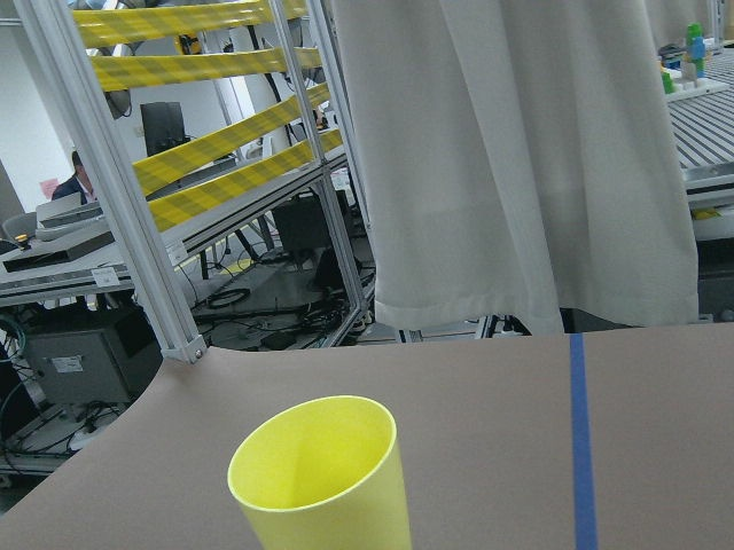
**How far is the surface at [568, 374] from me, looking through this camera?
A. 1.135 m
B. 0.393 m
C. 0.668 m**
B

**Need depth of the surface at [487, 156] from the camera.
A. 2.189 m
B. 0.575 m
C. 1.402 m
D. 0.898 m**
D

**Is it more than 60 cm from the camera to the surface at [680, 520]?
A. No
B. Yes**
A

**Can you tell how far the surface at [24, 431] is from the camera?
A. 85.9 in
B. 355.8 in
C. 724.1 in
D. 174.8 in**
A

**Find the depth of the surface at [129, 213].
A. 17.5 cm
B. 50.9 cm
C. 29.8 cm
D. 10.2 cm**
B

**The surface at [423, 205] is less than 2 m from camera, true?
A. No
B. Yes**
B

